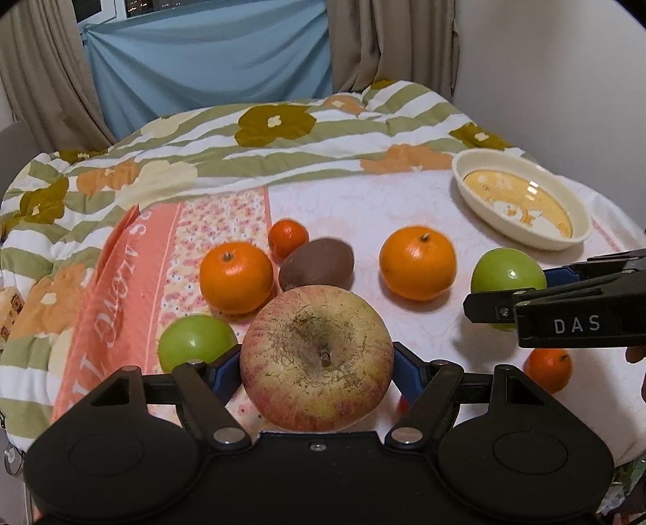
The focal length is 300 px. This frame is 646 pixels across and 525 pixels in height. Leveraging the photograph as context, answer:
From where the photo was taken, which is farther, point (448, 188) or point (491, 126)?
point (491, 126)

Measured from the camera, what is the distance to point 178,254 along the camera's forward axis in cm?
28.3

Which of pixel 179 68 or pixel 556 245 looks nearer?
pixel 556 245

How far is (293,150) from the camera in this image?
2.541 feet

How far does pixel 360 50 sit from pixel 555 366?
1.285m

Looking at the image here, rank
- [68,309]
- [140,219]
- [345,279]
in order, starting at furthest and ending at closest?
[68,309], [140,219], [345,279]

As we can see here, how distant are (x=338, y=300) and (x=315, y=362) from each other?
0.096 ft

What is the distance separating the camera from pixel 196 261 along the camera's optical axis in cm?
27.6

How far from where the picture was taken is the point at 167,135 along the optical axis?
3.088 feet

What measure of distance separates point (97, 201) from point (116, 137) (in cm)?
78.2

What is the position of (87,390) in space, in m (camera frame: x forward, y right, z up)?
(0.147, -0.154, -0.073)

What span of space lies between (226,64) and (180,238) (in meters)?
1.286

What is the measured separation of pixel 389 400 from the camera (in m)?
0.180

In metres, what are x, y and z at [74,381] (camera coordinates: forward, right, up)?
(0.140, -0.159, -0.066)

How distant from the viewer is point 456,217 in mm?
303

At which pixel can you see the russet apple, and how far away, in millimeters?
(317,358), 116 millimeters

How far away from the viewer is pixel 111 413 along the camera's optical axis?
2.37 inches

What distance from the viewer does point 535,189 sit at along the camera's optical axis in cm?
33.8
